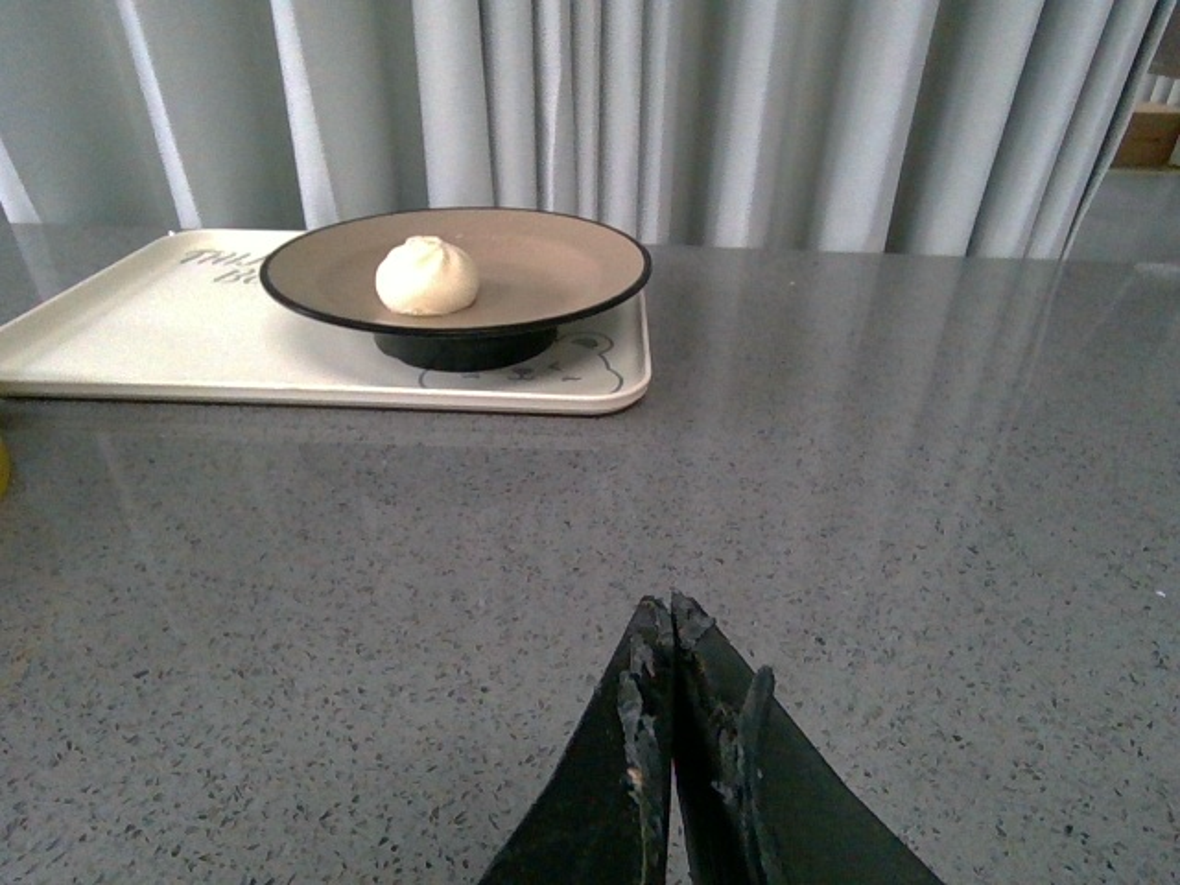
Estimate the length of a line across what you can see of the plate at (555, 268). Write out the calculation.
Real size ≈ 20.0 cm
Edge pixels: (266, 289), (640, 289)
Size in pixels = 640 − 266 = 374 px
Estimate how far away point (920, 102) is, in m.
0.611
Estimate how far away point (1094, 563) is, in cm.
29.7
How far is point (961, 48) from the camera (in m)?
0.582
